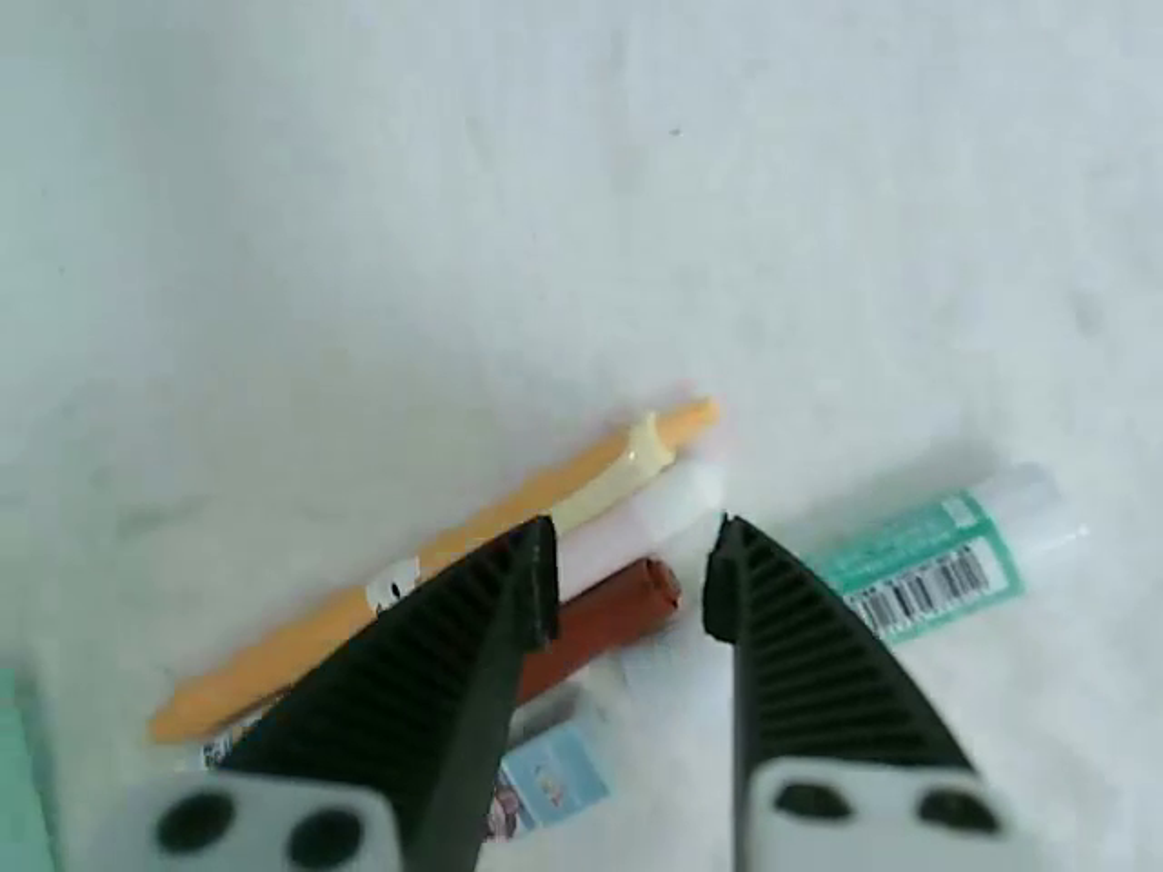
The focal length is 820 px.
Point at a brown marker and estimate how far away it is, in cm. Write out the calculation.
Pixel: (611, 618)
Endpoints: (573, 598), (604, 652)
Size in the image = √((604 − 573)² + (652 − 598)²) = 62 px
Real size ≈ 1.2 cm
Distance = focal length × real size ÷ size in the image = 820 × 1.2 ÷ 62 = 15.9 cm
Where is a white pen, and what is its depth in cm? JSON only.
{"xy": [638, 518], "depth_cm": 17.2}
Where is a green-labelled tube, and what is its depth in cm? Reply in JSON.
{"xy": [927, 553], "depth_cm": 14.6}
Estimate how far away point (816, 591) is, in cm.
11.2
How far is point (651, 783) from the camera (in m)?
0.174
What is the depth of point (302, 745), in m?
0.089
